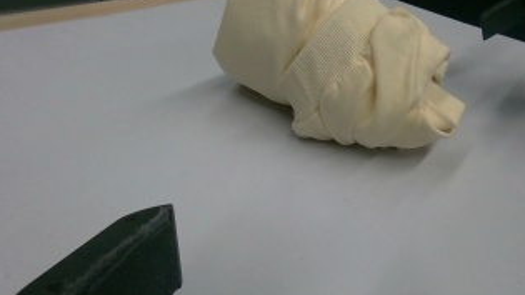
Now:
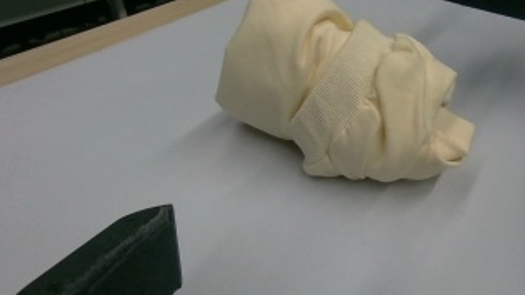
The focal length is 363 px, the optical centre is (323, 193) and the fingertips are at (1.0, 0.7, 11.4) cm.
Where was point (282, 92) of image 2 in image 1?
[279, 43]
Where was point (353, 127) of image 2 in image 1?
[345, 82]
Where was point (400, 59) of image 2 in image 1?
[397, 22]
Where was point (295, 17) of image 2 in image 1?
out of view
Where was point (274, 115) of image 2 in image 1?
[269, 69]
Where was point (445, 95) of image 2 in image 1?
[438, 68]
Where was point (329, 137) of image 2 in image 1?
[320, 91]
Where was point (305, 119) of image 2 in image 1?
[299, 70]
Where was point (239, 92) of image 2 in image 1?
[237, 44]
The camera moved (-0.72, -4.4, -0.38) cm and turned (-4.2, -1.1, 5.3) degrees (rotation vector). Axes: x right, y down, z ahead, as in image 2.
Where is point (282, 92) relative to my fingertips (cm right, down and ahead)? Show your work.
Same point in image 1: (279, 43)
Lens distortion: small
Without the rotation = (279, 43) rotated by (4.2, 1.1, -5.3) degrees = (269, 16)
Disparity in y = 16 - 92 = -76 px
Pixels from centre = 16 - 193 = -177 px
Depth = (focal length * move down - pixels from centre * move ahead) / disparity = (363 * (-4.4) - (-177) * (-0.38)) / (-76) = (-1597.2 - 67.26) / (-76) = -1664.46 / (-76) = 21.9 cm
Right of the camera = (x - centre x) * depth / focal length = (282 - 323) * 21.9 / 363 = -2.5 cm
Down from the camera = (y - centre y) * depth / focal length = (92 - 193) * 21.9 / 363 = -6.1 cm
Offset = (right, down, depth) - fingertips = (-2.5, -6.1, 21.9) - (1.0, 0.7, 11.4) = (-3.5, -6.8, 10.5) cm
Between the fingers? no
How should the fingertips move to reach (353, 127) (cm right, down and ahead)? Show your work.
Same point in image 1: (345, 82)
Lens distortion: small
Without the rotation = (345, 82) rotated by (4.2, 1.1, -5.3) degrees = (341, 50)
Disparity in y = 50 - 127 = -77 px
Pixels from centre = 50 - 193 = -143 px
Depth = (focal length * move down - pixels from centre * move ahead) / disparity = (363 * (-4.4) - (-143) * (-0.38)) / (-77) = (-1597.2 - 54.34) / (-77) = -1651.54 / (-77) = 21.4 cm
Right of the camera = (x - centre x) * depth / focal length = (353 - 323) * 21.4 / 363 = 1.8 cm
Down from the camera = (y - centre y) * depth / focal length = (127 - 193) * 21.4 / 363 = -3.9 cm
Offset = (right, down, depth) - fingertips = (1.8, -3.9, 21.4) - (1.0, 0.7, 11.4) = (0.8, -4.6, 10.0) cm
Between the fingers? no
